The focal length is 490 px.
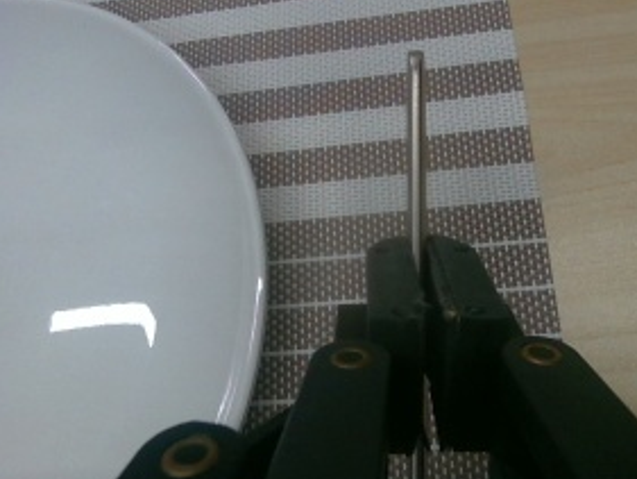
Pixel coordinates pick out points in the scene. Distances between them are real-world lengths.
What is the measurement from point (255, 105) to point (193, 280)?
0.059 meters

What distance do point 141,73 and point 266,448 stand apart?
0.128 m

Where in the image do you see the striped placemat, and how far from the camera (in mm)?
[368,116], 149 mm

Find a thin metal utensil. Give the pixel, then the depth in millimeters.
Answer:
(413, 139), 99 millimeters

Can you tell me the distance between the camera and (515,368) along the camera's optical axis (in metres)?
0.066

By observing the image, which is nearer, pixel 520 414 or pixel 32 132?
pixel 520 414

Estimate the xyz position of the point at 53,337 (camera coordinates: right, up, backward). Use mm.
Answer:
(-75, -28, -147)

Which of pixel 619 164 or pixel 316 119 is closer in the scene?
pixel 619 164

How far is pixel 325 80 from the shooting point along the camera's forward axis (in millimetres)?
157

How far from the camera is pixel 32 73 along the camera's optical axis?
0.169 meters

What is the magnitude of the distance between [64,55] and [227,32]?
0.052 m

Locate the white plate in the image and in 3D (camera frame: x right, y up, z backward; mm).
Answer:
(37,250), at (-83, -3, -156)

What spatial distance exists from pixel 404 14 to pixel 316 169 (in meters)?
0.060

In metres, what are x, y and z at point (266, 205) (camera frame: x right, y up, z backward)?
(-0.015, 0.010, -0.149)

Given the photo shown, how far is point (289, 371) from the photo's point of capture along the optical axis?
0.134 meters

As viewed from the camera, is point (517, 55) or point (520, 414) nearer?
point (520, 414)

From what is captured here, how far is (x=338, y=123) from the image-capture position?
151 millimetres

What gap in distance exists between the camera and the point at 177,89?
0.489 feet

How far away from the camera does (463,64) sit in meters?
0.148

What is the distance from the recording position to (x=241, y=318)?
0.126 meters
